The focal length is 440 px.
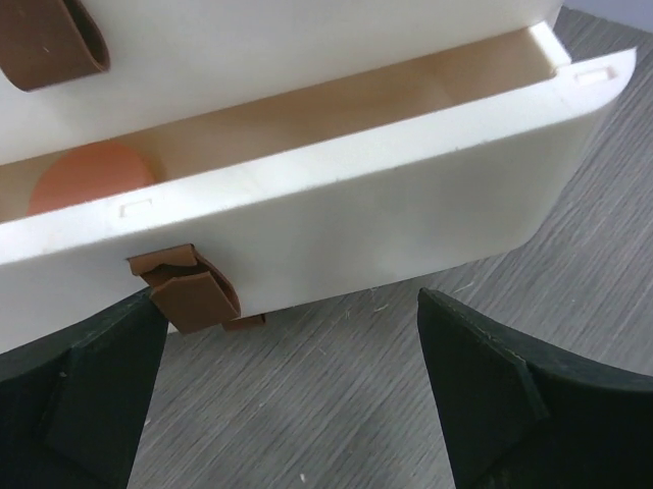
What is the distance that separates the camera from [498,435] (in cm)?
9.3

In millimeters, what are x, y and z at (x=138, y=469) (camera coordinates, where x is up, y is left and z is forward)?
(-116, 97, 220)

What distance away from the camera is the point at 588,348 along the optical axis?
0.734ft

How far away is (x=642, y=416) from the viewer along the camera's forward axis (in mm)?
55

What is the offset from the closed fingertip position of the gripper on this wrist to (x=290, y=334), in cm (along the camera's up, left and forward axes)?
(-3.2, 0.9, 9.7)

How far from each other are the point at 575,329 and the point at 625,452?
0.191 metres

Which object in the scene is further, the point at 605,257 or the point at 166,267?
the point at 605,257

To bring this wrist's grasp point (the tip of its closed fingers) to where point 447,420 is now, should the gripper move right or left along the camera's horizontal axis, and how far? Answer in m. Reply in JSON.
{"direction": "right", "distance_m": 0.045}

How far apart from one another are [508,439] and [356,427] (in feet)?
0.465

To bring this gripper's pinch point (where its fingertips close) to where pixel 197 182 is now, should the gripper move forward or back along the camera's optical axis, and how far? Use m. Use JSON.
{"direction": "back", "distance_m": 0.033}

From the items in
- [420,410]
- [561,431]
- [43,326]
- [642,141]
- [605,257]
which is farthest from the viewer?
[642,141]

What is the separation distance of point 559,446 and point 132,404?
0.100 m

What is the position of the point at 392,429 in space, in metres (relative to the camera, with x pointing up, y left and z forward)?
(-0.090, -0.032, 0.216)

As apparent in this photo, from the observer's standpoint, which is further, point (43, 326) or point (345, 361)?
point (345, 361)

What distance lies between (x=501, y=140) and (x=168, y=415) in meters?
0.212

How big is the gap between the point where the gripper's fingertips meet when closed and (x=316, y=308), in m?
0.105

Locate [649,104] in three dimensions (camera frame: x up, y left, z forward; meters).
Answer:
(0.089, -0.205, 0.292)

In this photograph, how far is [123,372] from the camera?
0.109 meters

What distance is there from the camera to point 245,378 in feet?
0.775

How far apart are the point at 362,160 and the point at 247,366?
0.163 meters

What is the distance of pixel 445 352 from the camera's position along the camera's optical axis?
0.410 feet

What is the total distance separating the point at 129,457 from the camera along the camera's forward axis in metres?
0.112

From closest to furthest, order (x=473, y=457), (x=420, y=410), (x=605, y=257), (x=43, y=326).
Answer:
(x=473, y=457)
(x=43, y=326)
(x=420, y=410)
(x=605, y=257)

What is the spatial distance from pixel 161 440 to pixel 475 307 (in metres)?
0.181

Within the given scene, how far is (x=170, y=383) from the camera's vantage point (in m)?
0.240

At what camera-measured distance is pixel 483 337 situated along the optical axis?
0.330 ft

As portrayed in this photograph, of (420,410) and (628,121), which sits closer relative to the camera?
(420,410)
